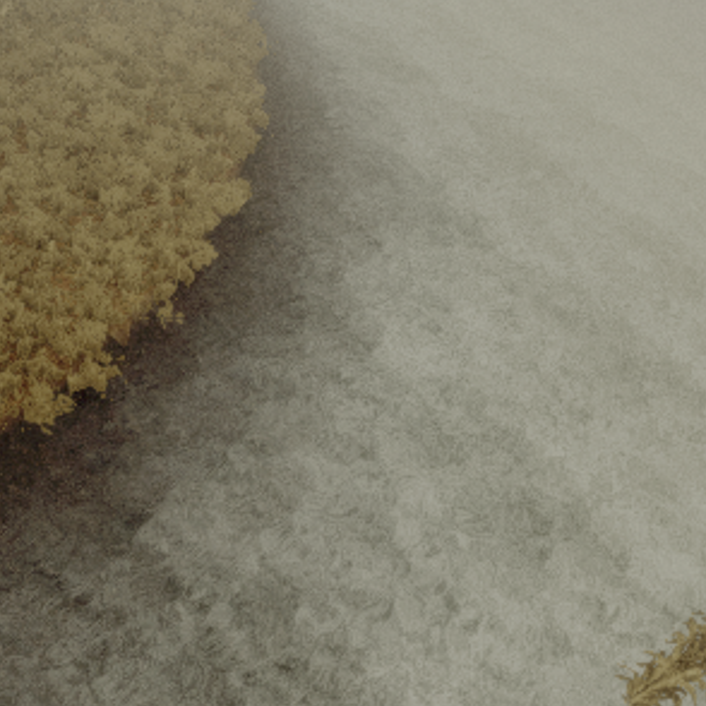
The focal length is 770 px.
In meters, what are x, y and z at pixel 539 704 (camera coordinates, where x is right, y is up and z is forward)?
(2.30, -4.24, 10.09)

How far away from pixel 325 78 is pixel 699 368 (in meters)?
11.2

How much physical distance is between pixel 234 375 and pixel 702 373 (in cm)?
1035

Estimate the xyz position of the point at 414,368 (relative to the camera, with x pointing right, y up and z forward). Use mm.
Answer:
(1043, -197, 13158)

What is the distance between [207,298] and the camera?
485 inches

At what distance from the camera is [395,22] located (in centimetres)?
2360

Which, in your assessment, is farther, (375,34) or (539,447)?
(375,34)

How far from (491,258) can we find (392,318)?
3.65 metres

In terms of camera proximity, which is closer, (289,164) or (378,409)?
(378,409)

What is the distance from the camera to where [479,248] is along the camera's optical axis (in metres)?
16.4

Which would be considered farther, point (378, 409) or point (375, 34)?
point (375, 34)

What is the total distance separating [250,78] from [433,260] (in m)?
6.22

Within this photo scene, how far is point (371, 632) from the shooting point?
32.3ft

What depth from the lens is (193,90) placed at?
617 inches

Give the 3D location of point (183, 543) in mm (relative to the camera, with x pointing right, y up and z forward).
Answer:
(-2023, -2219, 9626)

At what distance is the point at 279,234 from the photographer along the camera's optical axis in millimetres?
14085

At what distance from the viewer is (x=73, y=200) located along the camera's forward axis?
39.7ft

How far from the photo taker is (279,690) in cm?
901

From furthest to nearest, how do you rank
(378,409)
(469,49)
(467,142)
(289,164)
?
(469,49) > (467,142) > (289,164) > (378,409)

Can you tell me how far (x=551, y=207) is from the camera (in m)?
18.9

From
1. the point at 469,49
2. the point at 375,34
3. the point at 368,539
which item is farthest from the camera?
the point at 469,49

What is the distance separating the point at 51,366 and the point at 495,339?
795 cm

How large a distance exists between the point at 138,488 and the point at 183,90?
945 centimetres
